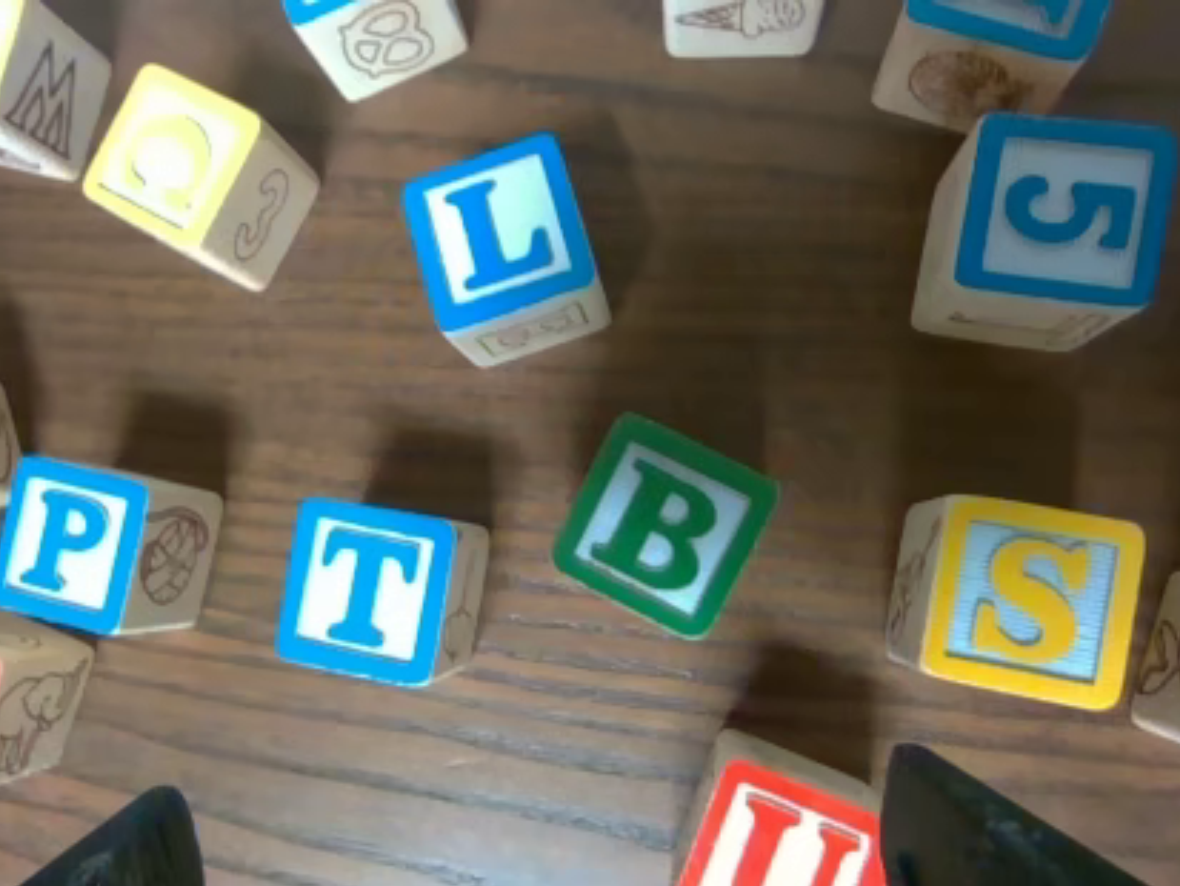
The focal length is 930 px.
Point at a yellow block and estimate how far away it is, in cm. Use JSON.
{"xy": [1038, 575], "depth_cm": 14.6}
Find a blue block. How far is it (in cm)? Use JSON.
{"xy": [370, 553], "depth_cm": 16.7}
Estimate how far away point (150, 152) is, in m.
0.18
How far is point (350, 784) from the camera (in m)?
0.20
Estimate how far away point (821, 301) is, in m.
0.18
